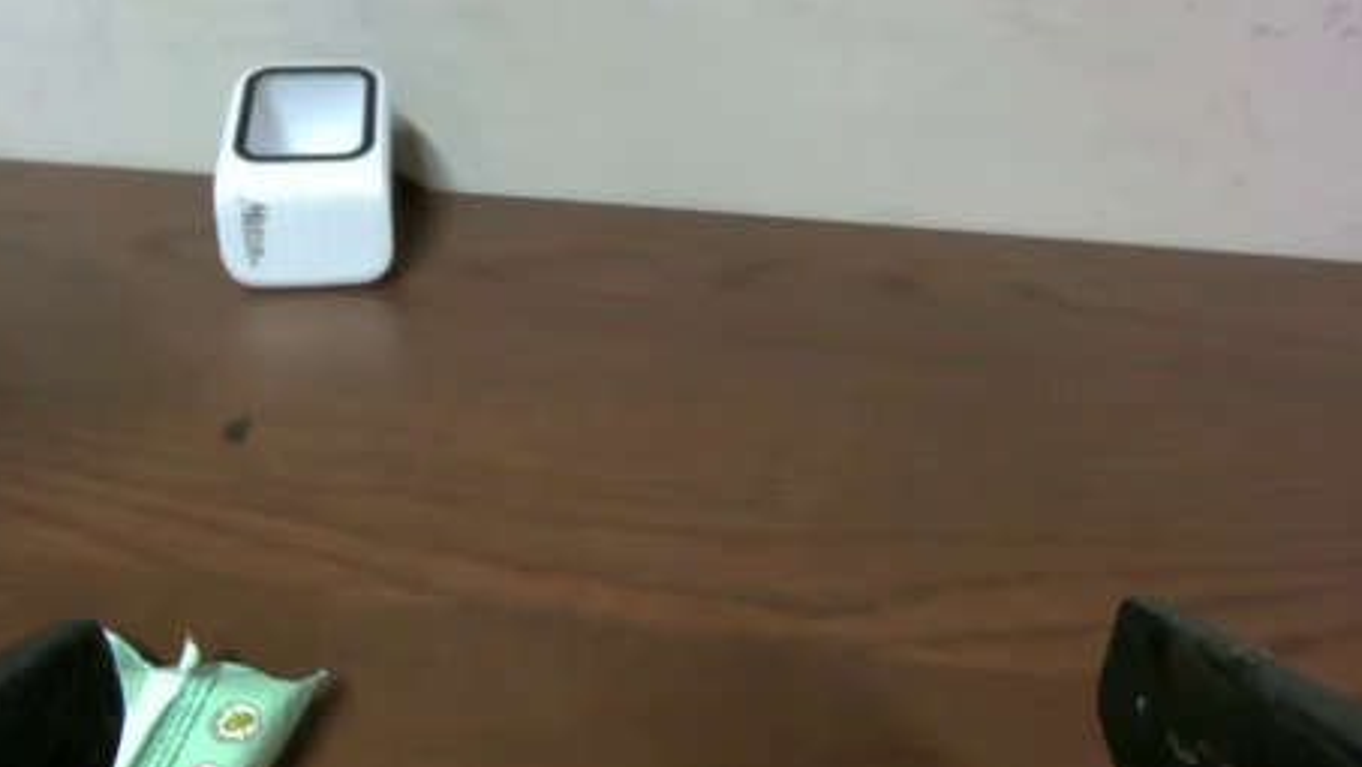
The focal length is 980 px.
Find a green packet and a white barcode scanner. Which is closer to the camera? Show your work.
Green packet: pixel (211, 714), depth ≈ 25.5 cm
White barcode scanner: pixel (305, 172), depth ≈ 48.7 cm
Comparison: 25.5 < 48.7
Closer to the camera: green packet
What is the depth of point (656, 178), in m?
0.612
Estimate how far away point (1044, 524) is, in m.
0.369
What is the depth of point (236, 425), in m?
0.411
